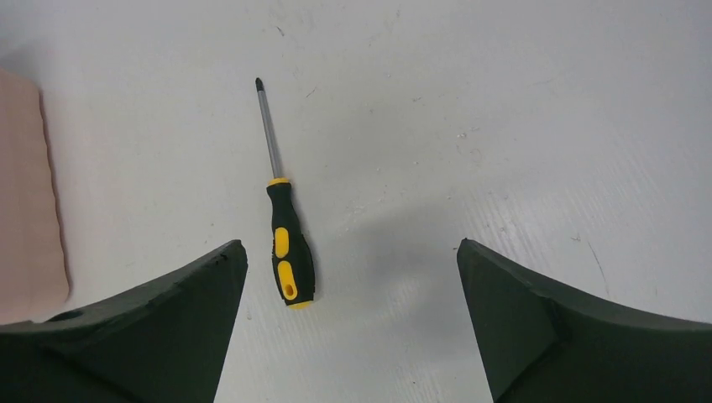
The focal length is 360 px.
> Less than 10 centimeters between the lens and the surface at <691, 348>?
Yep
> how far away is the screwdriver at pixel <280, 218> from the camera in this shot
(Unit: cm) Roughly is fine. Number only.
28
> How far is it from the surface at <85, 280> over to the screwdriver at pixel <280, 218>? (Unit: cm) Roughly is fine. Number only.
23
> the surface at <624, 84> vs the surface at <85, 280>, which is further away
surface at <85, 280>
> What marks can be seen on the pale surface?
Small scratches and scuffs
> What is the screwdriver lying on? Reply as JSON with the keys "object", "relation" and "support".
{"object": "screwdriver", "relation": "on", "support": "pale flat surface"}
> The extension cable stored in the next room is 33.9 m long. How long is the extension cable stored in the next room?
The extension cable is 33.9 m long.
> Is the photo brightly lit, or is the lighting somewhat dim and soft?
Somewhat dim and soft
